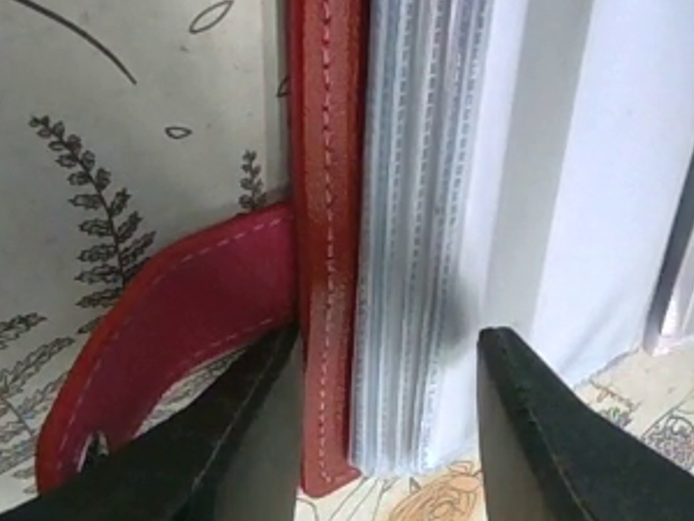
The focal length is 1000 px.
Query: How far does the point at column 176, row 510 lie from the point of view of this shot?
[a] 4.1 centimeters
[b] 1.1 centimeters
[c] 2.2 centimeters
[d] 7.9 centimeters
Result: d
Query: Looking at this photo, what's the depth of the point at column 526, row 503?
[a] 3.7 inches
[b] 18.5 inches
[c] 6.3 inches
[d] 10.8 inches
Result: a
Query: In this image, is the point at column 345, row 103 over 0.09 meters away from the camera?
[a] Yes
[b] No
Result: a
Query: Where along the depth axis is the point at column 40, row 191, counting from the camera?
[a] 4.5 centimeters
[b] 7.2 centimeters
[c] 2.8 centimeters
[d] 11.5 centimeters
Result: d
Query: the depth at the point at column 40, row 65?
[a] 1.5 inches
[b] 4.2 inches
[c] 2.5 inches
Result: b
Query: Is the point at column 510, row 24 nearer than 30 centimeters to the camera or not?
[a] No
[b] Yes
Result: b
